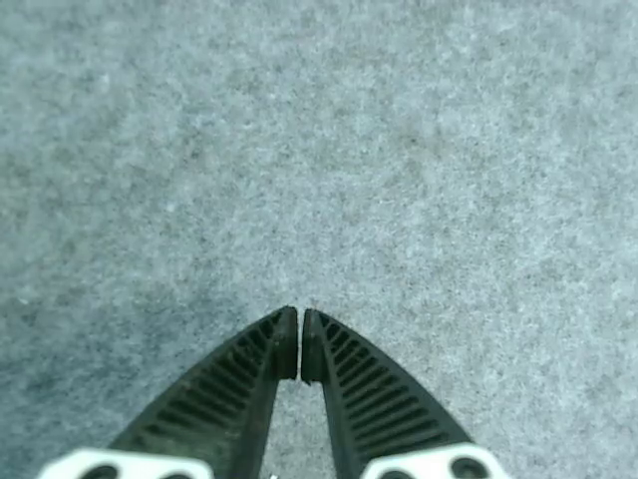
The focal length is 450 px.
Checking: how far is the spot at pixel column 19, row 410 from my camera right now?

approximately 0.138 m

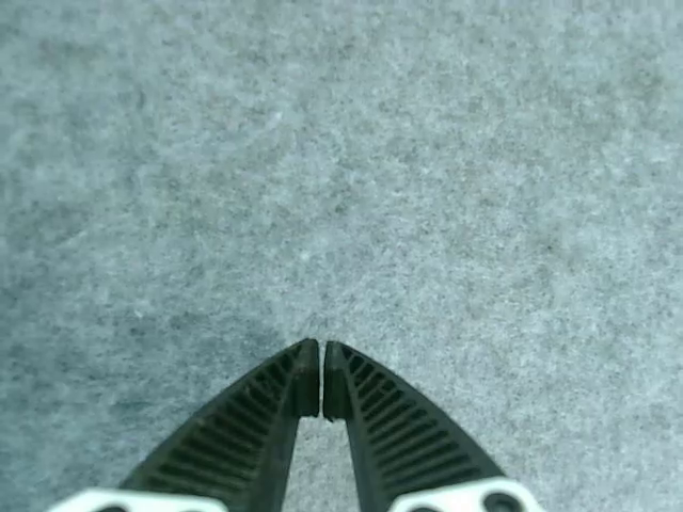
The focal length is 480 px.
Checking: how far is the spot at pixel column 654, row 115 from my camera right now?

approximately 0.204 m

